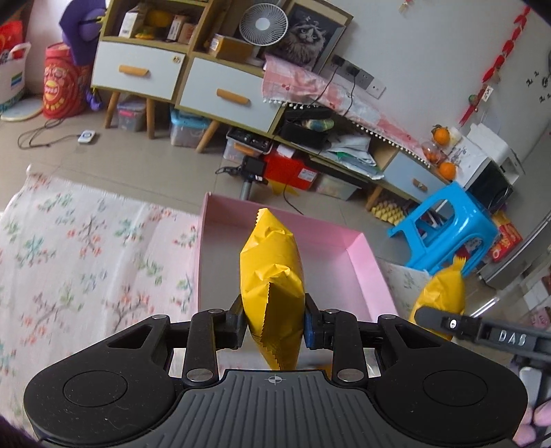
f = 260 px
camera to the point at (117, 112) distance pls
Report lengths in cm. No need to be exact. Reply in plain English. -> Maybe 86 centimetres.
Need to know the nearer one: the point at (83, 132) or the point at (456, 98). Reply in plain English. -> Pretty sure it's the point at (83, 132).
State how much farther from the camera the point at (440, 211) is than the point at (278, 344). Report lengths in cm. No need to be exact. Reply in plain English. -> The point at (440, 211) is farther by 116 centimetres.
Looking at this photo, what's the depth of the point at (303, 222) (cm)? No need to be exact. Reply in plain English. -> About 36 centimetres.
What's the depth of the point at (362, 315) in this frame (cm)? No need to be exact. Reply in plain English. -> It's 34 centimetres away.
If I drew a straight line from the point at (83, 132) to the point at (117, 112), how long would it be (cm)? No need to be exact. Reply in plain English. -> Straight line: 18 centimetres.
